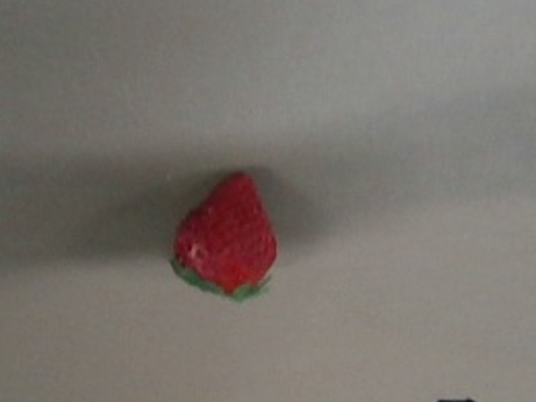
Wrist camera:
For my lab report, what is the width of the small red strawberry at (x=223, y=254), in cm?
about 3.0 cm

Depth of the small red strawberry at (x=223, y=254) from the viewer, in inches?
about 9.2 in

